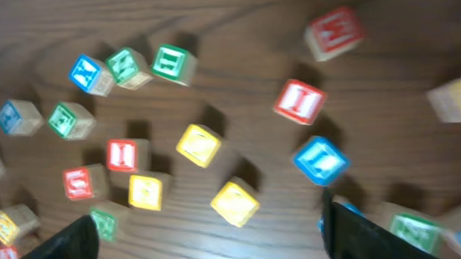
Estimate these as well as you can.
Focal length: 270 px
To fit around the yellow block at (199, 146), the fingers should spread 3.5 cm.
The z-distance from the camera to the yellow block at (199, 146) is 24.9 cm.
